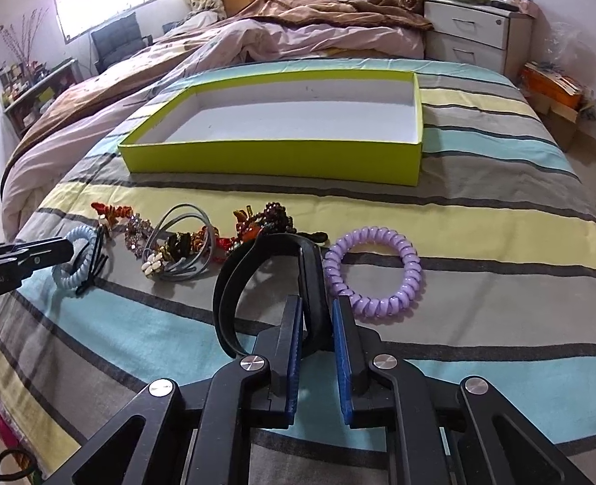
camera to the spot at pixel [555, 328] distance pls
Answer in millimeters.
The depth is 106mm.
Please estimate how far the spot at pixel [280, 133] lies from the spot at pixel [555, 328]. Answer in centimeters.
Somewhere around 26cm.
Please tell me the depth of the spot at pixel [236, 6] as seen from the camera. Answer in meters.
1.97m, roughly.
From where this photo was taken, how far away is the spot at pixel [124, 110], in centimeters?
Close to 61cm.
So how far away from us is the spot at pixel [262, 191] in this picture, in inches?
Estimated at 8in.
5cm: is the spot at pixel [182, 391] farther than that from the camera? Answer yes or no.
yes
